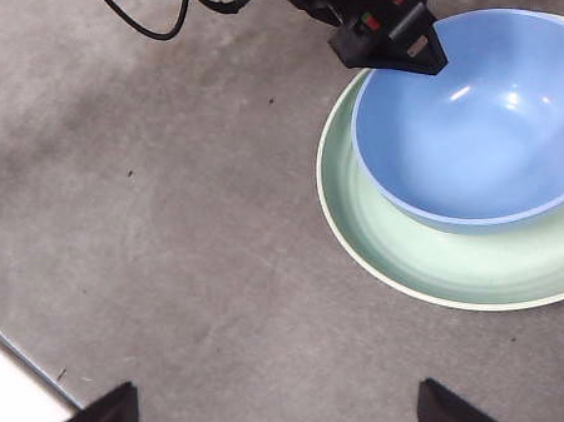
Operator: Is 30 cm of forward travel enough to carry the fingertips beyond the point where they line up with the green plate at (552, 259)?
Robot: Yes.
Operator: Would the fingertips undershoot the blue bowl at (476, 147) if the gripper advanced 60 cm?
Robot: No.
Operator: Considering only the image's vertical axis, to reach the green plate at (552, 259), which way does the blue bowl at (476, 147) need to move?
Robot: Down.
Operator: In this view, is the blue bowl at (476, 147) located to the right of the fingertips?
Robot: Yes.
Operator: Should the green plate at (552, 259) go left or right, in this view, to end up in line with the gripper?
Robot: Left.
